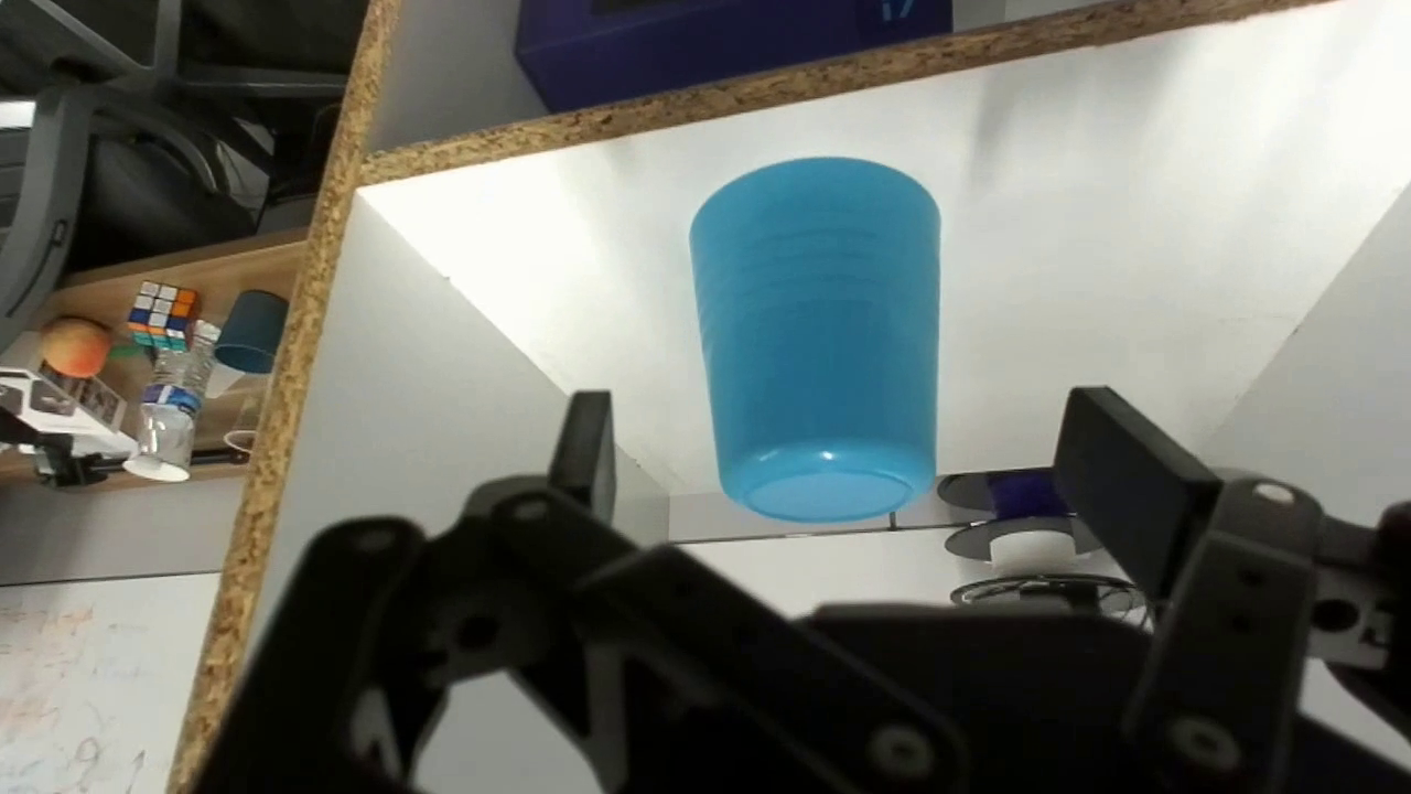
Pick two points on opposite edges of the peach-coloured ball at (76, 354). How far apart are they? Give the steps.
Real size ≈ 7.2 cm
Endpoints: (76, 318), (76, 378)
Apparent size = 378 - 318 = 60 px
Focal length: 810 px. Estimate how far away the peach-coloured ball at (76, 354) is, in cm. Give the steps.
Depth = focal length · real size / apparent size = 810 · 7.2 / 60 = 97.2 cm
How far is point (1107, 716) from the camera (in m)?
0.08
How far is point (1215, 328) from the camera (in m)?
0.30
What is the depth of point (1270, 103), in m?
0.20
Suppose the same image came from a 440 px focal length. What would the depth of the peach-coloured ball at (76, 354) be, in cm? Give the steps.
Depth = focal length · real size / apparent size = 440 · 7.2 / 60 = 52.8 cm
